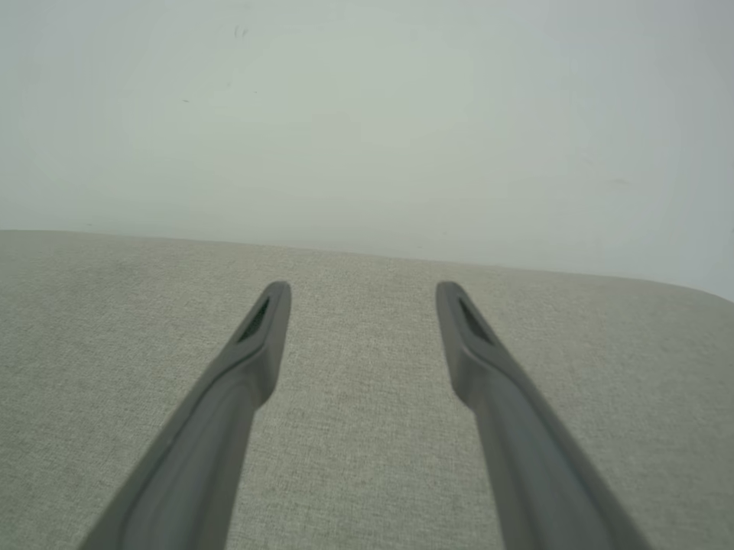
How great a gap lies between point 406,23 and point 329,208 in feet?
0.918

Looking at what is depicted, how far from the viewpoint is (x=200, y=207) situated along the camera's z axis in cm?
64.7

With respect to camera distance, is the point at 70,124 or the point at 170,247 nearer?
the point at 170,247

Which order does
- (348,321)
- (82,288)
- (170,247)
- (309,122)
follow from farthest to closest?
(309,122) > (170,247) > (82,288) > (348,321)

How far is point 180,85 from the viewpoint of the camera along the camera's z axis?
1.798 feet

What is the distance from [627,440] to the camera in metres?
0.244

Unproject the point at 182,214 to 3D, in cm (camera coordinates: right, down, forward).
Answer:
(-33.2, -11.0, 65.9)

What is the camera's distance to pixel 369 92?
0.518 m

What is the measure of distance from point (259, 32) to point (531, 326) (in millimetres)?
508

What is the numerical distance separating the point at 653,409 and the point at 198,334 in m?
0.356

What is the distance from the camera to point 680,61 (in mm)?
453

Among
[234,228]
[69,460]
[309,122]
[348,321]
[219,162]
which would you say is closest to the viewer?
[69,460]

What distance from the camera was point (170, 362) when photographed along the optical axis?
28.7cm

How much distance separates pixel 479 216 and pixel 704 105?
0.316 metres

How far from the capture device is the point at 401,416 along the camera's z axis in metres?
0.251

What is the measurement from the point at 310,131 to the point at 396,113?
0.131 metres

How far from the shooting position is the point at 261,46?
1.663 ft

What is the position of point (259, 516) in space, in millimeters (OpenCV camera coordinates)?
(-58, 130, 197)

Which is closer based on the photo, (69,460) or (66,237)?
(69,460)

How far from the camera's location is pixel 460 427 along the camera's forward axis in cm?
24.5

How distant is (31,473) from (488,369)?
282 mm

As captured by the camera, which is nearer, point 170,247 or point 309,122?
point 170,247

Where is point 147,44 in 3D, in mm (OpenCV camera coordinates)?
(-322, -339, 524)
